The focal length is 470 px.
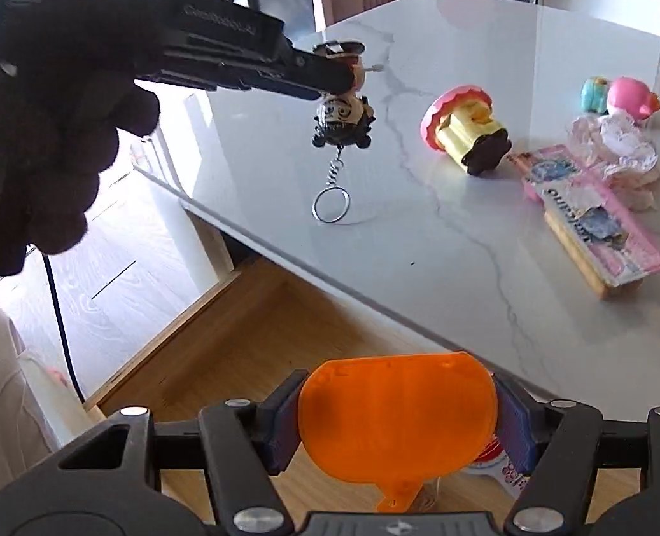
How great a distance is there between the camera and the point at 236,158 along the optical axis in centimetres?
38.0

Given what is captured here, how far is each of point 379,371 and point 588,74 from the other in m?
0.440

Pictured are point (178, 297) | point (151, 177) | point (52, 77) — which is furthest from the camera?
point (178, 297)

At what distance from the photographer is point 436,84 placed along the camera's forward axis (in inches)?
16.46

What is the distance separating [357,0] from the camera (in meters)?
1.377

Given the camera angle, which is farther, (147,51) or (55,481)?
(147,51)

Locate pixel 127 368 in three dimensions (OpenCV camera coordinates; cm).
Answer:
(-17.0, 8.2, 36.5)

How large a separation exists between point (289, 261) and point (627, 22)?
1455mm

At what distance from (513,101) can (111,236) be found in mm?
973

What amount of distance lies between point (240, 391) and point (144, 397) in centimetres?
8.6

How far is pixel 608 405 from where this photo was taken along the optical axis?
0.181m

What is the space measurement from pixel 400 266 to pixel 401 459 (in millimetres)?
167

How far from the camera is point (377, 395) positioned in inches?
4.25

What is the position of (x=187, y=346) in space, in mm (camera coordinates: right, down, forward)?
(-126, 68, 400)

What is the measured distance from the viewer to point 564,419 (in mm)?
82

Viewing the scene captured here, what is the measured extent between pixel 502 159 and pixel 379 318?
0.515ft

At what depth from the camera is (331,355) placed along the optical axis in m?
0.419

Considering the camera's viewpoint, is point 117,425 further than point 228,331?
No

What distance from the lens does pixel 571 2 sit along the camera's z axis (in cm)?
120.9

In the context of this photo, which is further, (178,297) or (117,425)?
(178,297)

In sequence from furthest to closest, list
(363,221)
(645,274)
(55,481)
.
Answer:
(363,221) > (645,274) > (55,481)

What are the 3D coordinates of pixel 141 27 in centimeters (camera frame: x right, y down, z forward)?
(-7.3, -8.8, 15.2)

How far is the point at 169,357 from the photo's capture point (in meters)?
0.388
